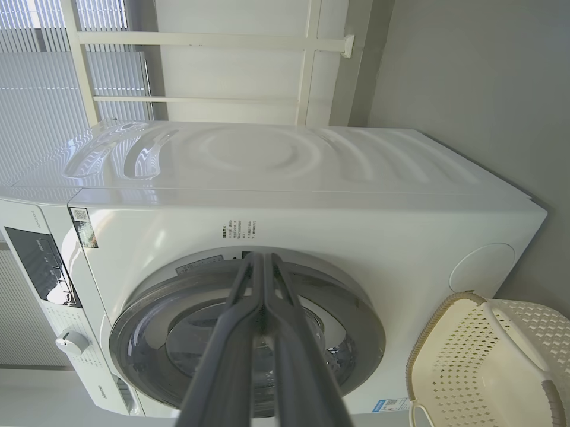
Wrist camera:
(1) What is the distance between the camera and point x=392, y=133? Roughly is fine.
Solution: 65 cm
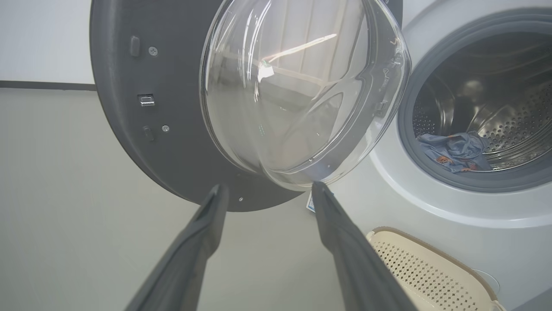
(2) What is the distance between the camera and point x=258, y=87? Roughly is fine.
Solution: 20 cm
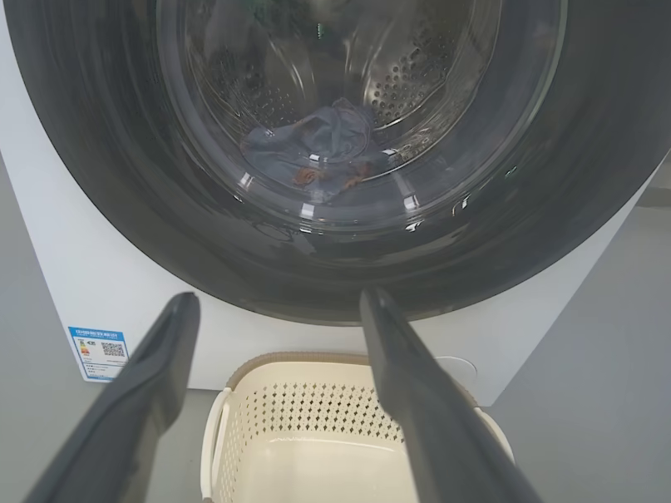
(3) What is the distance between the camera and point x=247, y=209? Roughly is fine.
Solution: 36 cm
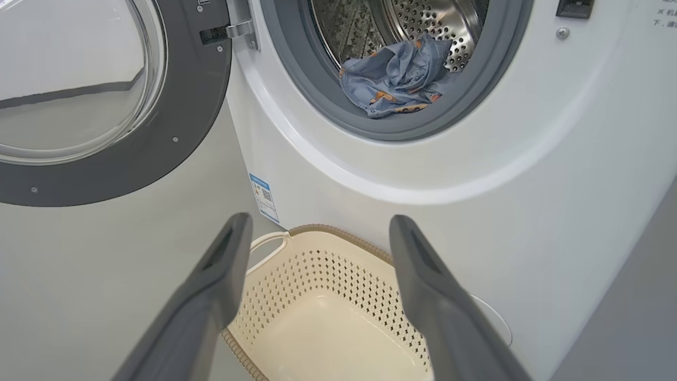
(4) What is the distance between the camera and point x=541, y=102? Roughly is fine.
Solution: 28 cm
